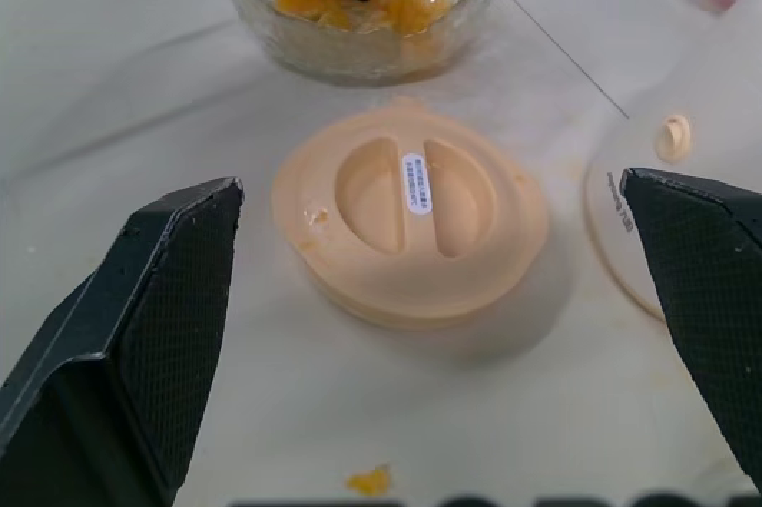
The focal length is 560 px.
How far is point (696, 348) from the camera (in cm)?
8.1
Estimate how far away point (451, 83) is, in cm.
38.8
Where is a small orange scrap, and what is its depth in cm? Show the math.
Pixel: (371, 483)
Edge pixels: (352, 491), (391, 477)
Apparent size = √((391 - 352)² + (491 - 477)²) = 41 px
Actual size ≈ 1.6 cm
Depth = focal length × actual size / apparent size = 560 × 1.6 / 41 = 21.9 cm
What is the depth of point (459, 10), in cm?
35.2
